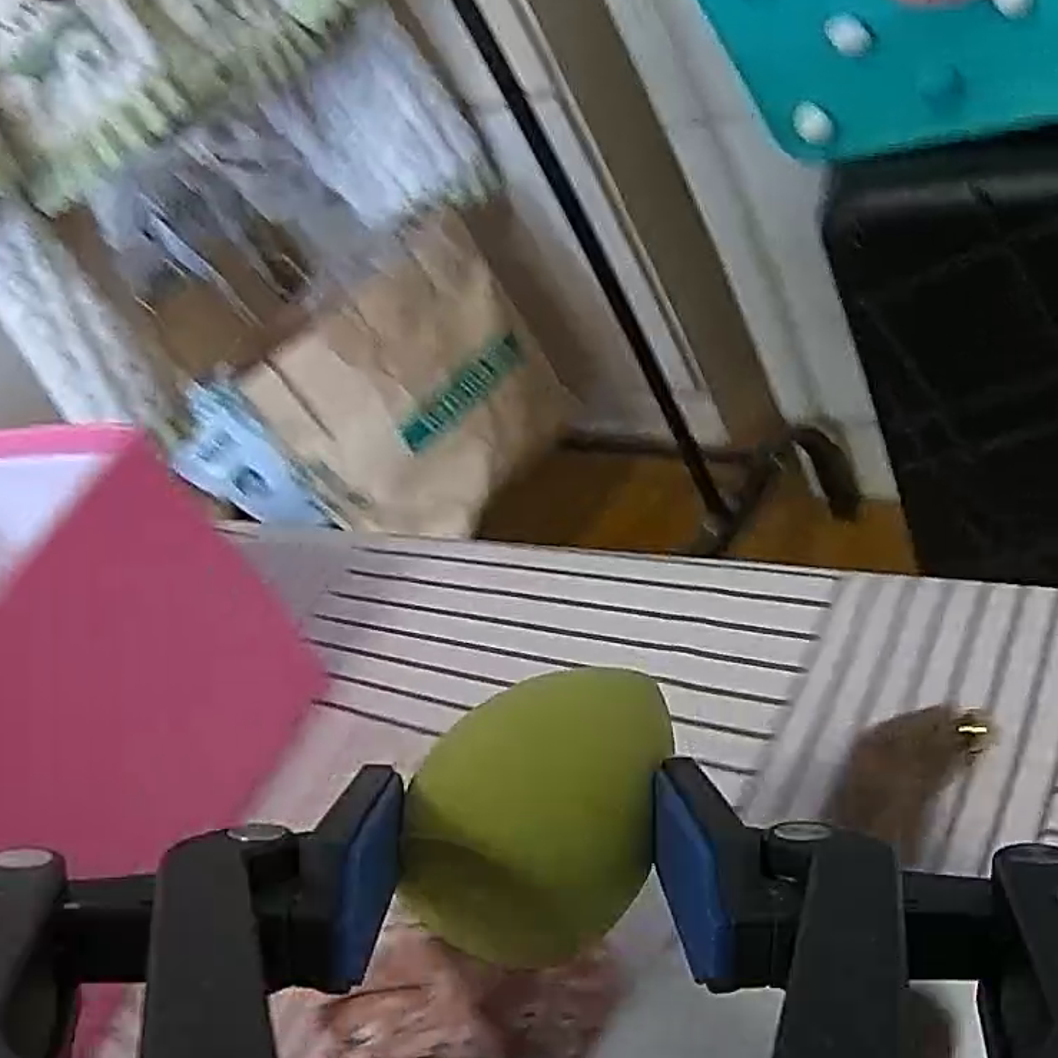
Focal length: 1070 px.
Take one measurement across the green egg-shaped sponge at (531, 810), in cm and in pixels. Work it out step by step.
Real span ~ 4.4 cm
Endpoints: (503, 965), (558, 671)
Apparent span = sqrt((558 - 503)**2 + (965 - 671)**2) = 299 px
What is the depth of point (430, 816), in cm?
14.1
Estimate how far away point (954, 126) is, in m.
0.671
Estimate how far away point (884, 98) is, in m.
0.679
